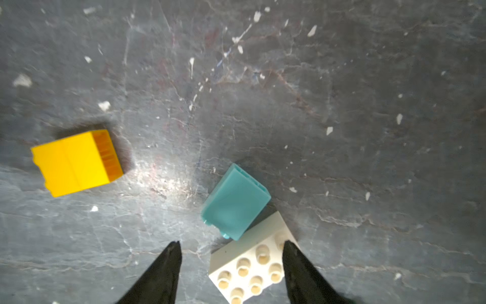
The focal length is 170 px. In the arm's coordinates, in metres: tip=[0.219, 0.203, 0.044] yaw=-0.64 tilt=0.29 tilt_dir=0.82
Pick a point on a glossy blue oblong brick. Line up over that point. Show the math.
Glossy blue oblong brick: at (238, 198)
Going straight down, the gripper lands at: (234, 226)
Error right in the picture: about 0.003 m
Error up in the picture: about 0.019 m
Picture right, in the arm's axes = (cos(yaw), sin(yaw)) = (cos(-0.64), sin(-0.64)) = (0.802, -0.597)
Picture up, in the arm's axes = (-sin(yaw), cos(yaw)) = (0.597, 0.802)
Move = error right * picture right + error up * picture up = 0.003 * (0.802, -0.597) + 0.019 * (0.597, 0.802) = (0.014, 0.013) m
Target = tip + move = (0.219, 0.203) + (0.014, 0.013) = (0.233, 0.216) m
Distance to move = sqrt(0.014^2 + 0.013^2) = 0.019 m
Lined up already (within 0.02 m)? 0.019 < 0.02, so yes
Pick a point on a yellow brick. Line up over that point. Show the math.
Yellow brick: at (78, 164)
Going straight down, the gripper lands at: (234, 226)
Error right in the picture: about -0.097 m
Error up in the picture: about 0.041 m
Picture right, in the arm's axes = (cos(yaw), sin(yaw)) = (cos(-0.64), sin(-0.64)) = (0.802, -0.597)
Picture up, in the arm's axes = (-sin(yaw), cos(yaw)) = (0.597, 0.802)
Move = error right * picture right + error up * picture up = -0.097 * (0.802, -0.597) + 0.041 * (0.597, 0.802) = (-0.053, 0.091) m
Target = tip + move = (0.219, 0.203) + (-0.053, 0.091) = (0.166, 0.294) m
Distance to move = sqrt((-0.053)^2 + 0.091^2) = 0.105 m
Lined up already (within 0.02 m)? 0.105 >= 0.02, so no
